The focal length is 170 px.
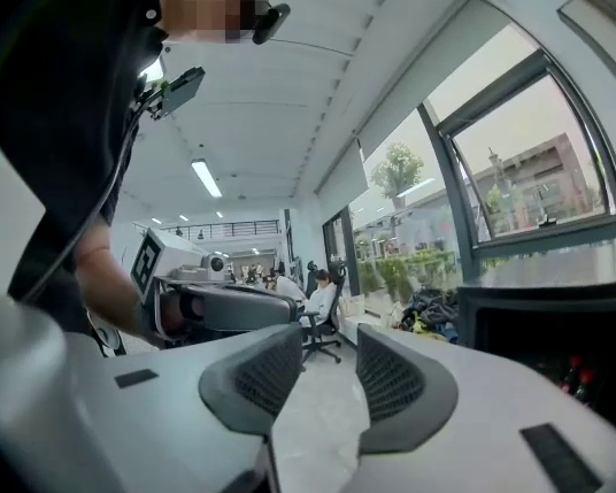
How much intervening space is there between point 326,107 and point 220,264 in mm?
2245

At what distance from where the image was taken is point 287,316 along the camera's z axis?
132 millimetres

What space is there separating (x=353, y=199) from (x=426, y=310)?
1485 mm

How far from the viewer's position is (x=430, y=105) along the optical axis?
86.1cm

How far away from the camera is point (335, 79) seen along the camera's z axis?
132.0cm

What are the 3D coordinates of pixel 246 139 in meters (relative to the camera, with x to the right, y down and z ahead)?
(-0.874, -1.451, 2.116)

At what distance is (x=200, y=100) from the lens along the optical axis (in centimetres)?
135.7

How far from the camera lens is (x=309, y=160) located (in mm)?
2688

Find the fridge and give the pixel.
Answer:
(578,325)

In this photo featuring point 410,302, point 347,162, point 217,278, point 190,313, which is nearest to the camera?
point 190,313

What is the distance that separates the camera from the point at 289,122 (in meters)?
1.905

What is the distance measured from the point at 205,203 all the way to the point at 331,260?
3029mm

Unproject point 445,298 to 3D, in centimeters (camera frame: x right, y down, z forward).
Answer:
(94.3, 37.5, 97.2)

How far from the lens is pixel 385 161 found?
59.42 inches

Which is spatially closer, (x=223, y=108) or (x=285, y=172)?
(x=223, y=108)

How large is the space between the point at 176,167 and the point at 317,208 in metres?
2.614

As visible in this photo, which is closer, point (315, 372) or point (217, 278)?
point (217, 278)

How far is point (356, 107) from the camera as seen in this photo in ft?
4.644
